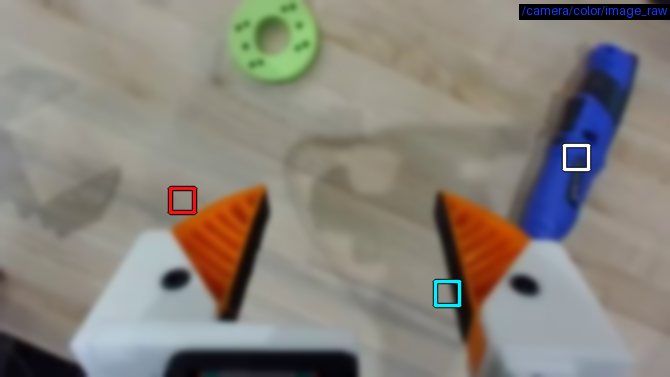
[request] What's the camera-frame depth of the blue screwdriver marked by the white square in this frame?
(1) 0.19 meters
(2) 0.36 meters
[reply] 2
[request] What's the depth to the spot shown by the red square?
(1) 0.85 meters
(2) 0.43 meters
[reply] 2
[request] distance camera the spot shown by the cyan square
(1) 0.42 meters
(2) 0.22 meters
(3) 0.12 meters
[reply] 1
